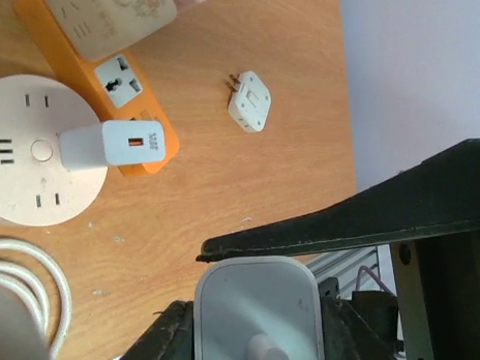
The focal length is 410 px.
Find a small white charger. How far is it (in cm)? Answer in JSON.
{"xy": [118, 143], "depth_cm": 25.6}
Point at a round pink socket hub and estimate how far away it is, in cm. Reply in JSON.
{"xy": [18, 151], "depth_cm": 25.4}
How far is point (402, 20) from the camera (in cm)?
76.8
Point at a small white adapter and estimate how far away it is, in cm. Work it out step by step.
Position in the image: (250, 101)
Endpoints: (248, 71), (250, 131)
Apparent size = sqrt((250 - 248)^2 + (131 - 71)^2) = 60 px
Real size: about 7.2 cm
Distance from the camera = focal length * real size / apparent size = 410 * 7.2 / 60 = 49.2 cm
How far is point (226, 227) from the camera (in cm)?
45.9
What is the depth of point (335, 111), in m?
0.733
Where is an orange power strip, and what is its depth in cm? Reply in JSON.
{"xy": [131, 105], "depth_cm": 32.5}
